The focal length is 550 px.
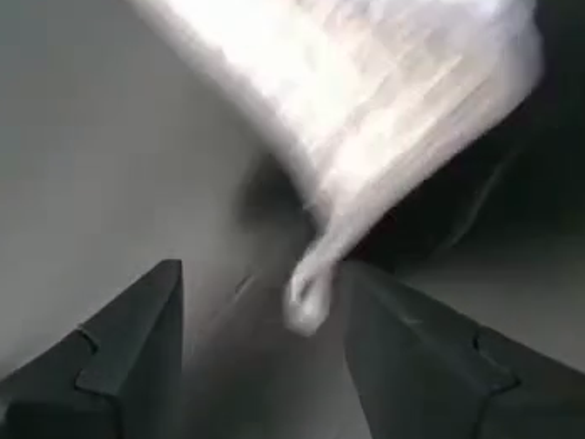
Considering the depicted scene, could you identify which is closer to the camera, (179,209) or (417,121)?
(417,121)

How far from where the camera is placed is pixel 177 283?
9.2 cm

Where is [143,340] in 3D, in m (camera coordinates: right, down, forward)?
(-0.019, 0.016, 0.069)

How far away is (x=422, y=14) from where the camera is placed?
8.8 cm

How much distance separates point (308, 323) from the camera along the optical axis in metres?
0.124

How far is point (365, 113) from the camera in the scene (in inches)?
3.76

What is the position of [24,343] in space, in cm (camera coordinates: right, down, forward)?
(-8.0, 3.8, 15.5)

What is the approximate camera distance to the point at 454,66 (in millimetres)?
89

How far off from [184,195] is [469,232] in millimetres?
59

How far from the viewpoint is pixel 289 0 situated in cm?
9.3

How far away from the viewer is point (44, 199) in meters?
0.132

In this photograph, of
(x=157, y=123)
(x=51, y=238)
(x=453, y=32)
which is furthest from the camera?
(x=51, y=238)

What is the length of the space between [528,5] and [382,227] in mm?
46

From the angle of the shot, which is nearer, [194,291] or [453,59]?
[453,59]

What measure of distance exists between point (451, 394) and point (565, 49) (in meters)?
0.058

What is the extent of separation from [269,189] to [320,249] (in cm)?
1.6

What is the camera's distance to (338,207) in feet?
0.339

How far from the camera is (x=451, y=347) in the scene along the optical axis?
7.3 cm

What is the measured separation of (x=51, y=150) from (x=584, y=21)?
11.0cm

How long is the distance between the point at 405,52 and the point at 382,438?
0.061 m

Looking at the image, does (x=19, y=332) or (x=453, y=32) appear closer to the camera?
(x=453, y=32)

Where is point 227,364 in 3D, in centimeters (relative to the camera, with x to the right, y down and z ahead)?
(-1.7, 3.6, 13.6)

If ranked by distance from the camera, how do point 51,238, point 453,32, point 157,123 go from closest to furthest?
1. point 453,32
2. point 157,123
3. point 51,238
